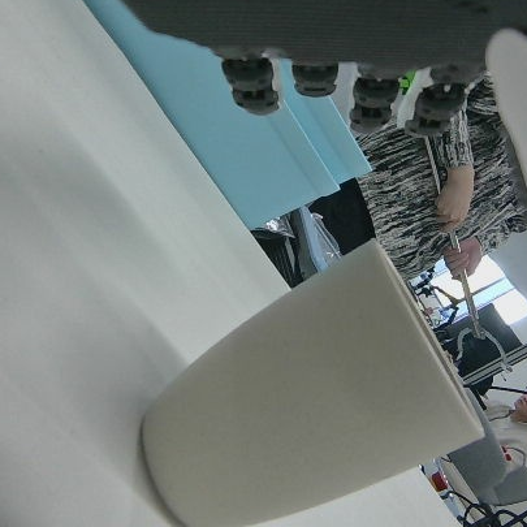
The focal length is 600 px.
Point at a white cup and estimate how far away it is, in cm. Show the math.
Location: (331, 393)
Edges: (244, 324), (343, 493)
Apparent span = √((343 − 244)² + (493 − 324)²) = 196 px
Physical span ≈ 6.6 cm
Distance = focal length × physical span ÷ apparent span = 600 × 6.6 ÷ 196 = 20.2 cm
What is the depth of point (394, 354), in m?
0.18
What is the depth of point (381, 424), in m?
0.18
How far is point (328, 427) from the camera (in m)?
0.19
